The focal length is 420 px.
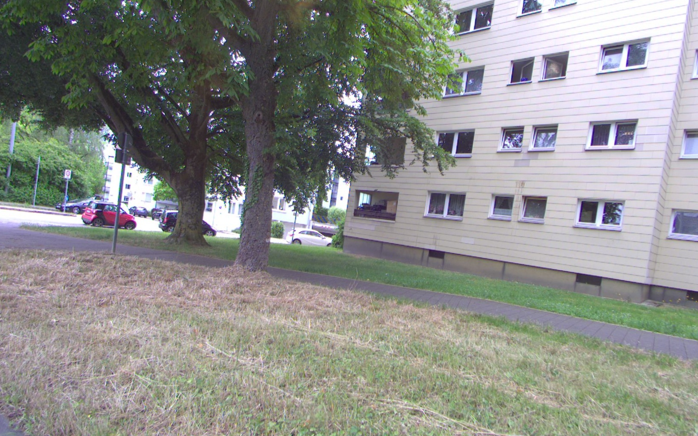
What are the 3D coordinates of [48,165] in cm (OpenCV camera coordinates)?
(-2720, -456, 3874)

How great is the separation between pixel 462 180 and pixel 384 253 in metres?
5.13

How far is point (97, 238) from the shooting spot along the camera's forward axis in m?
15.4

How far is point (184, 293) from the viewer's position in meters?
5.96

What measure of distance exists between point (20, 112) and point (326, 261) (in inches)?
540

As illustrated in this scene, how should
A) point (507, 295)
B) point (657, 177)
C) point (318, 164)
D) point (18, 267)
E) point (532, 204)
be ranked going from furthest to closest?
point (318, 164)
point (532, 204)
point (657, 177)
point (507, 295)
point (18, 267)

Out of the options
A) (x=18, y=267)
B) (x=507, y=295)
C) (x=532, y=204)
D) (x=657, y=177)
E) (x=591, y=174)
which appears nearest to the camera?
(x=18, y=267)

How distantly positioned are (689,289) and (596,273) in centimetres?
287

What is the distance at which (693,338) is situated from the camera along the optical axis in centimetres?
807

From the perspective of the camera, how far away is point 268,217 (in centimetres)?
795

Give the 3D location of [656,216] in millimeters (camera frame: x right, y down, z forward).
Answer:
(9801, -19, 13527)

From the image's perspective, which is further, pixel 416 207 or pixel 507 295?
pixel 416 207

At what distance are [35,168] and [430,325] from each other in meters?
43.8

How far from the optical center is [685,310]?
12.6 m

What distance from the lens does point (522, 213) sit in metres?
16.5

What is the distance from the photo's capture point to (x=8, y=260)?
285 inches

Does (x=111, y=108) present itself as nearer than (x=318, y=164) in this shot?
Yes

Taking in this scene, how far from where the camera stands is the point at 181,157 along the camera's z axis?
17.4m

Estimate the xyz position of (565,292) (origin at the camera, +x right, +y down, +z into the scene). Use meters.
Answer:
(7.06, 2.35, 13.69)

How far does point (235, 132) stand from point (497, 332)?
35.7 ft

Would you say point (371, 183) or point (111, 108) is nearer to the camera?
point (111, 108)

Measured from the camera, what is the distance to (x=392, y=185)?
820 inches

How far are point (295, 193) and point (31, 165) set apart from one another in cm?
3245
